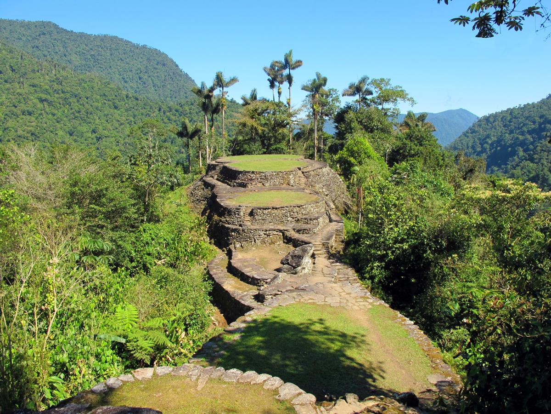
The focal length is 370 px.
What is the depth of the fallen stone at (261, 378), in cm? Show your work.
Endpoints: (253, 379), (272, 377)
Real span: about 24.2 cm
Span in the image = sqrt((272 - 253)^2 + (379 - 377)^2) = 19 px
Distance from the camera = focal length * real span / span in the image = 370 * 24.2 / 19 = 471.3 cm
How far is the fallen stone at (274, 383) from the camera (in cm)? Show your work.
Endpoints: (264, 389), (280, 378)
Real span: about 23.4 cm
Span in the image = sqrt((280 - 264)^2 + (389 - 378)^2) = 19 px
Distance from the camera = focal length * real span / span in the image = 370 * 23.4 / 19 = 455.7 cm
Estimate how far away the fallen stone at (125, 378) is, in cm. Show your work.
Endpoints: (118, 379), (133, 377)
Real span: about 19.1 cm
Span in the image = sqrt((133 - 118)^2 + (379 - 377)^2) = 15 px
Distance from the camera = focal length * real span / span in the image = 370 * 19.1 / 15 = 471.1 cm
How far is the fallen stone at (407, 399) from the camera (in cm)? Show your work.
Endpoints: (392, 396), (419, 401)
Real span: about 31.8 cm
Span in the image = sqrt((419 - 392)^2 + (401 - 396)^2) = 27 px
Distance from the camera = focal length * real span / span in the image = 370 * 31.8 / 27 = 435.8 cm
